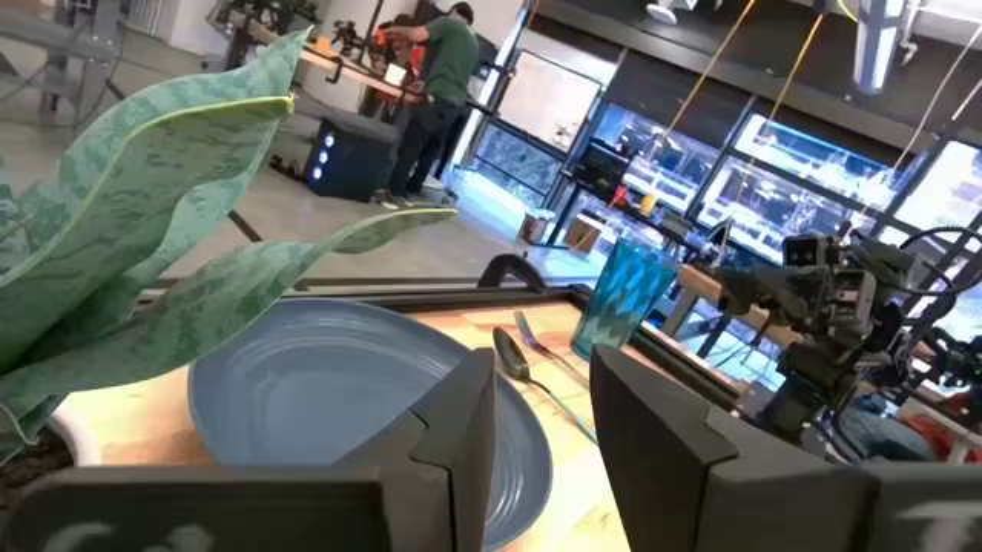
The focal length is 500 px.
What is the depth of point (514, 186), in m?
5.105
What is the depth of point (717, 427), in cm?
6.8
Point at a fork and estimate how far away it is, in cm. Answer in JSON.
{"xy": [527, 328], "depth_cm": 64.3}
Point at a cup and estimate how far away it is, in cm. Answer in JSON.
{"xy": [639, 273], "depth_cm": 62.7}
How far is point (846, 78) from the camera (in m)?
3.898
